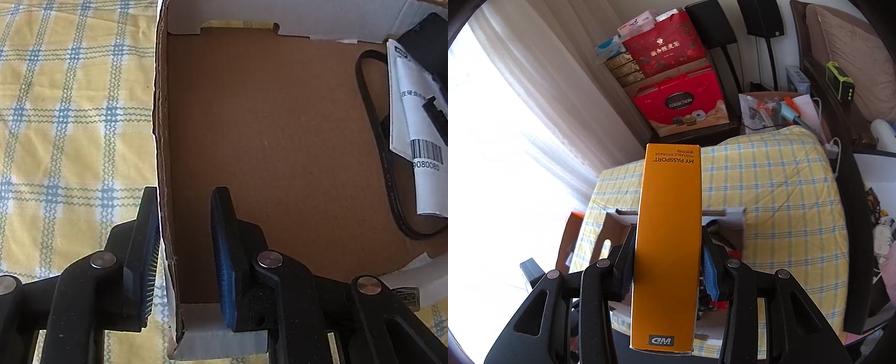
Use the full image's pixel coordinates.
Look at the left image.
Operator: What depth does the camera see the open cardboard box @ (x=273, y=155) at?
(1) 29cm
(2) 17cm
Robot: (2) 17cm
Operator: I'd like the distance from the camera to the surface at (x=360, y=16).
(1) 19cm
(2) 12cm
Robot: (1) 19cm
Operator: From the camera, how far is the yellow checked cloth @ (x=40, y=113)?
(1) 25cm
(2) 57cm
(3) 38cm
(4) 16cm
Robot: (4) 16cm
Operator: What's the distance from my viewpoint to the surface at (x=191, y=238)?
(1) 15cm
(2) 10cm
Robot: (1) 15cm
Operator: depth of the barcode @ (x=428, y=152)
(1) 8cm
(2) 16cm
Robot: (2) 16cm
Operator: In the actual world, the yellow checked cloth @ (x=40, y=113) is how far from the barcode @ (x=428, y=152)?
(1) 22cm
(2) 43cm
(3) 81cm
(4) 12cm
Robot: (1) 22cm
